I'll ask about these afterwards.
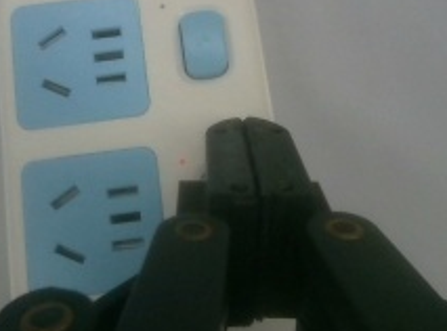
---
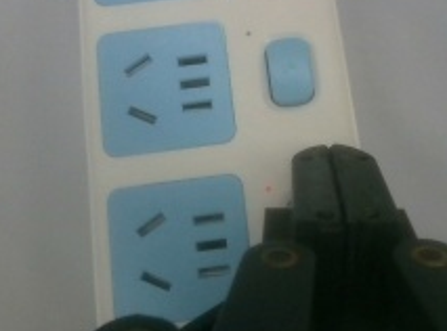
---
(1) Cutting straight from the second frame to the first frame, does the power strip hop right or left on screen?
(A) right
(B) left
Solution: (B) left
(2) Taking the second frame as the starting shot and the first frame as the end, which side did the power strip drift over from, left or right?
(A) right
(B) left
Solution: (A) right
